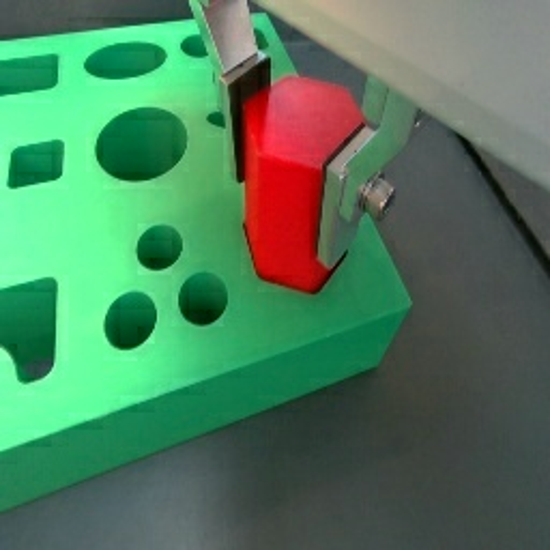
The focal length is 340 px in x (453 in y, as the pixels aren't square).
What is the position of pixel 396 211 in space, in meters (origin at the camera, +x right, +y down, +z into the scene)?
(0.096, -0.036, 0.253)

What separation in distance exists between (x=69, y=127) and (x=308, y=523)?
20.7 cm

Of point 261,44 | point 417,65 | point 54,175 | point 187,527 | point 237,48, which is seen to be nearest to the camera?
point 417,65

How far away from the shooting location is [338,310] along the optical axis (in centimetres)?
15.1

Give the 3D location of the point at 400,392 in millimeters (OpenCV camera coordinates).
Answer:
(74, 49, 187)

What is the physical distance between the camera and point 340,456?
0.555 ft

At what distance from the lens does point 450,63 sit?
0.064 meters

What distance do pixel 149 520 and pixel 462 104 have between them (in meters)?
0.166

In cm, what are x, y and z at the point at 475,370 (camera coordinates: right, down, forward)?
(12.2, 4.3, 19.6)

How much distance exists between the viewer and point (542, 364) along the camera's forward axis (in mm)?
201

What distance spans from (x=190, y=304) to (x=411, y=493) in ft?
0.422

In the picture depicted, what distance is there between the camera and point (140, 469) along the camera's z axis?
0.524ft

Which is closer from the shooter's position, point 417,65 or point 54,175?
point 417,65

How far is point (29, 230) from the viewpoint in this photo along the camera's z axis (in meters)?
0.159

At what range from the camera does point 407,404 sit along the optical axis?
18.4 cm

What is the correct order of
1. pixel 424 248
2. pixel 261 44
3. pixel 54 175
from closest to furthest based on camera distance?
pixel 54 175, pixel 424 248, pixel 261 44

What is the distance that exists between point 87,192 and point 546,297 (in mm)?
290

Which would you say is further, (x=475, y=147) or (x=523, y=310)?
(x=475, y=147)

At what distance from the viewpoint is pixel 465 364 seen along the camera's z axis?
19.7 centimetres

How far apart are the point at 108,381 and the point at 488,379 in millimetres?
202

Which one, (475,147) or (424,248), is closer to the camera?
(424,248)

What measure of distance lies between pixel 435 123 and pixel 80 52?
298 mm

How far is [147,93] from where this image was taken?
215mm
